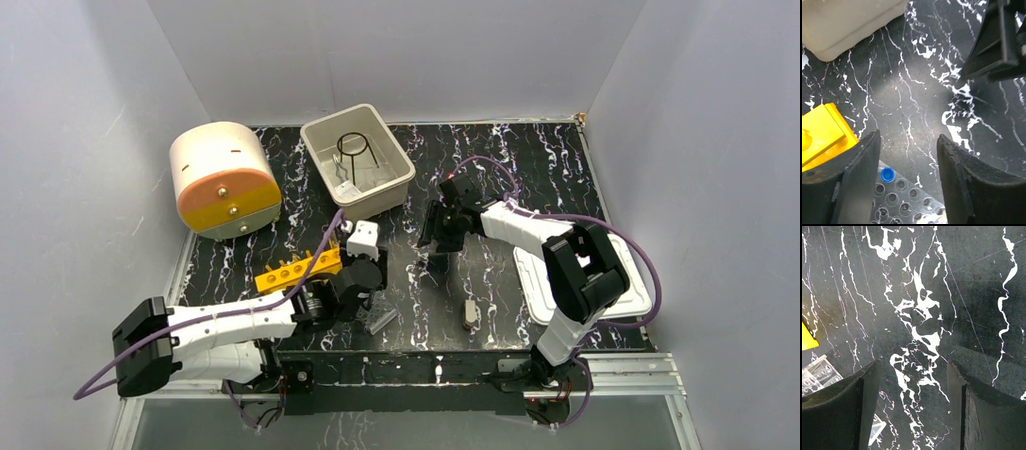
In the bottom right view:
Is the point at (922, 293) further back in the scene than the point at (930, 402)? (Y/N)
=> N
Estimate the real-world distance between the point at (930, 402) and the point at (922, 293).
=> Close to 4.9 in.
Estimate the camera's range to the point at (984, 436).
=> Roughly 2.3 in.
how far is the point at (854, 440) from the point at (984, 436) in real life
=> Roughly 2.3 in in a straight line.
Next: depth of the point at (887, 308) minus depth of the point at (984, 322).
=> It's 1.6 in farther away.
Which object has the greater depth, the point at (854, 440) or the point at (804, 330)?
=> My answer is the point at (804, 330).
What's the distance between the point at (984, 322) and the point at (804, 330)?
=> About 8.9 in, straight-line.
